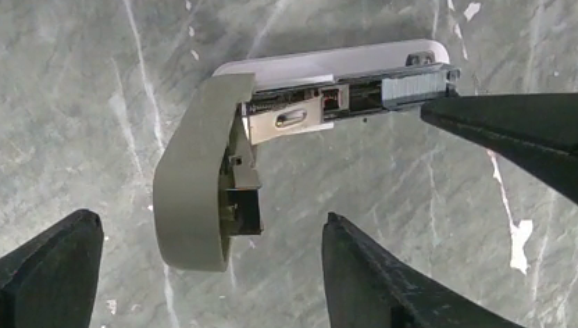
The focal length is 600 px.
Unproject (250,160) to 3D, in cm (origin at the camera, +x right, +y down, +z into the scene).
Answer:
(-1.1, -0.1, 17.2)

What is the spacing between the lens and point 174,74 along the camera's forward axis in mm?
236

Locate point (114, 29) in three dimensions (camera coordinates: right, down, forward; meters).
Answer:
(-0.066, -0.051, 0.222)

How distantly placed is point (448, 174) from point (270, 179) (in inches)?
3.59

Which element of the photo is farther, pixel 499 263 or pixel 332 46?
pixel 499 263

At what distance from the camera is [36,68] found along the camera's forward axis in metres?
0.22

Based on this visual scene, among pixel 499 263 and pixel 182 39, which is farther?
pixel 499 263

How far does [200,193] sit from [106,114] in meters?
0.11

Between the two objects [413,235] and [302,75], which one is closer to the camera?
[302,75]

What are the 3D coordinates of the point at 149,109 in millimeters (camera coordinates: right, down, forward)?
(-56, -22, 237)

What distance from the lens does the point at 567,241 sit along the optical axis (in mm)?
343

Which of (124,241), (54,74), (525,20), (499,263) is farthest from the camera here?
(499,263)

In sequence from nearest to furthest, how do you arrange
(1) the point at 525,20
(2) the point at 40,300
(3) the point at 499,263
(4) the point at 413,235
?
(2) the point at 40,300 < (1) the point at 525,20 < (4) the point at 413,235 < (3) the point at 499,263

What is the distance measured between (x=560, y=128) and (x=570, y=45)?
15.0 centimetres

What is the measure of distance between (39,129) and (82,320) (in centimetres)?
11.9

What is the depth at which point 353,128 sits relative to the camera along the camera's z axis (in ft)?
0.89

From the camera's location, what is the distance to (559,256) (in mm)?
346

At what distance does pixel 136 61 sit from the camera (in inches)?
9.02

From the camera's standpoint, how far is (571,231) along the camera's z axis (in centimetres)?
34.2

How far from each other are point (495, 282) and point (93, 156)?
0.736 ft

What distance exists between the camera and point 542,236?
1.101 feet

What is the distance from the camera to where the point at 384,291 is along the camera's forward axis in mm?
95

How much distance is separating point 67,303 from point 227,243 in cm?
4.6
